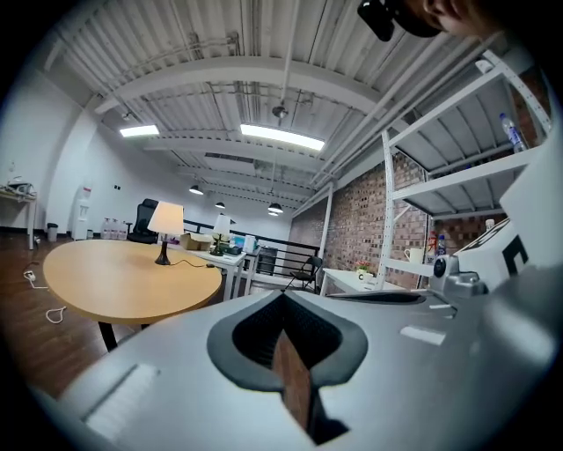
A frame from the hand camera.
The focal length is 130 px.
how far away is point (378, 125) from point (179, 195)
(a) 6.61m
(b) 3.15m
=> a
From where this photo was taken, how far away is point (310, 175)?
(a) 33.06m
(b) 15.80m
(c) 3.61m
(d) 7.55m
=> c
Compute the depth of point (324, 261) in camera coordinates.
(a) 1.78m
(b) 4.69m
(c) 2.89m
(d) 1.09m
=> c
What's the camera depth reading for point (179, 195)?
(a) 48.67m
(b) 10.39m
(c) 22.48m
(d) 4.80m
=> d
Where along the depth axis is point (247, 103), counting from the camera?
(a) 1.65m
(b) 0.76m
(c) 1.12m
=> a
